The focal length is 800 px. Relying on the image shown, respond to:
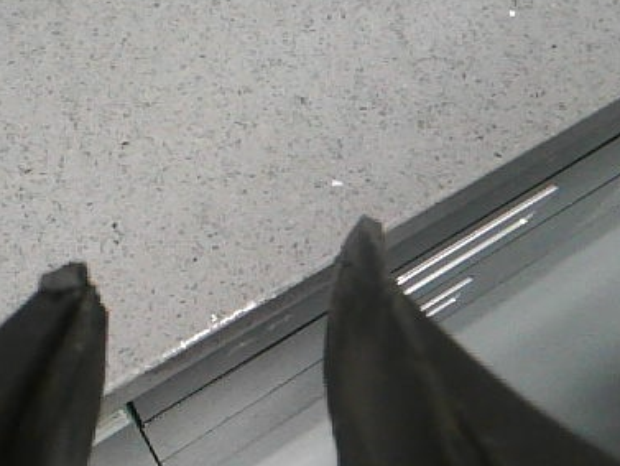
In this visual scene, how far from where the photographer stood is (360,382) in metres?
0.11

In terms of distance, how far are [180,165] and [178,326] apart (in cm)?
7.6

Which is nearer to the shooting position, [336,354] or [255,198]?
[336,354]

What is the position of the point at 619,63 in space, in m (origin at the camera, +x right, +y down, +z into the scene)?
(0.155, -0.086, 0.418)

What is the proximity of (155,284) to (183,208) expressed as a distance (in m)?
0.04

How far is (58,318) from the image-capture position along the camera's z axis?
3.85 inches

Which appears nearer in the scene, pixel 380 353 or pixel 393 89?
pixel 380 353

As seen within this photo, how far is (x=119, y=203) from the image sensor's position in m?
0.36

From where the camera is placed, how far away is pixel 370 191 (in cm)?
37.9

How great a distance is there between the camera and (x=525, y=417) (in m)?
0.08

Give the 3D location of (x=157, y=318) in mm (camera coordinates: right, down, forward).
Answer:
(-65, 37, 347)

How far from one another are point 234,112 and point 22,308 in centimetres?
29.5

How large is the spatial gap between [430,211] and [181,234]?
0.379 feet

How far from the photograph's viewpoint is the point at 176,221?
0.36 meters

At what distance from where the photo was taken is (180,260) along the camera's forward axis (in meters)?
0.36

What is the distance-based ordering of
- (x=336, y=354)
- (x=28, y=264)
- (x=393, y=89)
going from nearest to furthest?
(x=336, y=354), (x=28, y=264), (x=393, y=89)

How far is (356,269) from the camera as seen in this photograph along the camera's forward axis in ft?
0.39

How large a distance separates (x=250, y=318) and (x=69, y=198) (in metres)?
0.10

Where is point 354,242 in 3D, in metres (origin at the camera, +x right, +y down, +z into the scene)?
(0.007, 0.001, 0.130)

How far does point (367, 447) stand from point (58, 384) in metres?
0.04

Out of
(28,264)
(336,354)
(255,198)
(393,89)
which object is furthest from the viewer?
(393,89)

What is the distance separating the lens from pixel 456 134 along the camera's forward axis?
15.51 inches

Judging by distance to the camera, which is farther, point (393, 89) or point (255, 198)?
point (393, 89)
